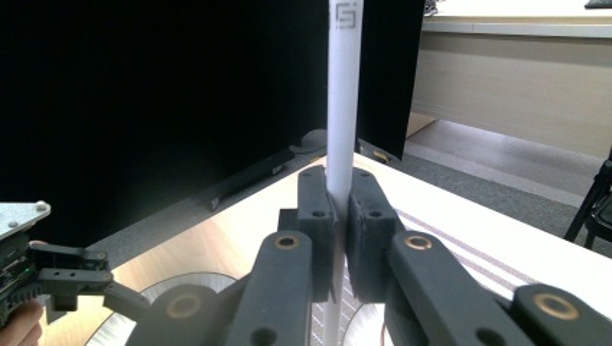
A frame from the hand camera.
What distance is point (517, 20) from the camera at, in mm? Format: JSON -> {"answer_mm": 1212}
Next, the distance between point (367, 78) and point (595, 95). In mm, please. Format: JSON -> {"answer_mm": 854}
what is distance of point (244, 241) to the camera
In mm, please. Format: JSON -> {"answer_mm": 461}
how about point (578, 283), is it farther than 640 mm from the camera
Format: JSON -> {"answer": false}
So which is further, point (215, 173) or point (26, 178)? Format: JSON -> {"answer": "point (215, 173)"}
Tell me the distance from the viewpoint to point (367, 78). In mm, please. Format: JSON -> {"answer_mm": 1471}
